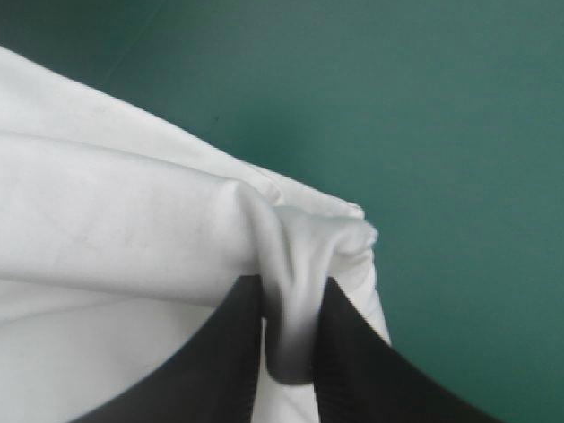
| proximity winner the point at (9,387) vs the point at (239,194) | the point at (239,194) |
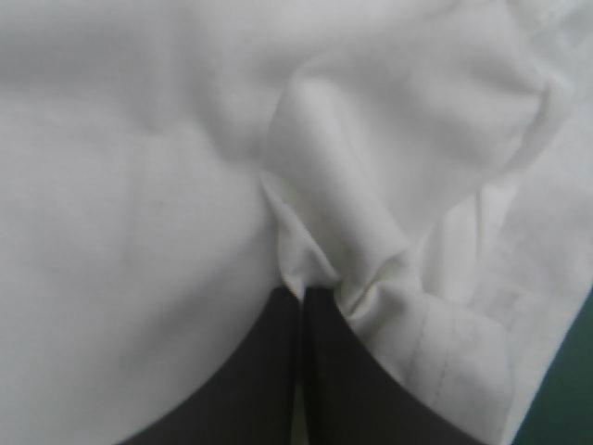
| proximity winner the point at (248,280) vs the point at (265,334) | the point at (265,334) |
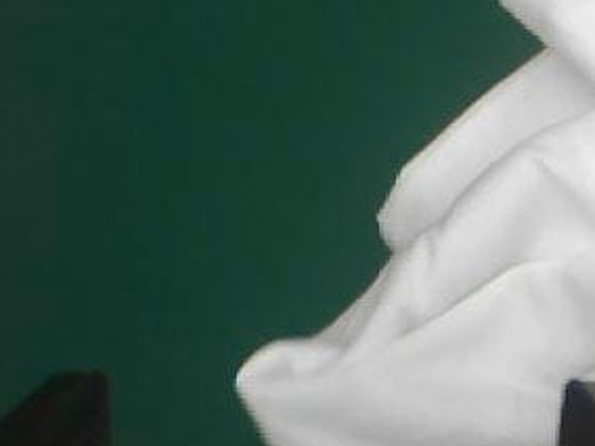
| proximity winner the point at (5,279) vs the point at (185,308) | the point at (185,308) |
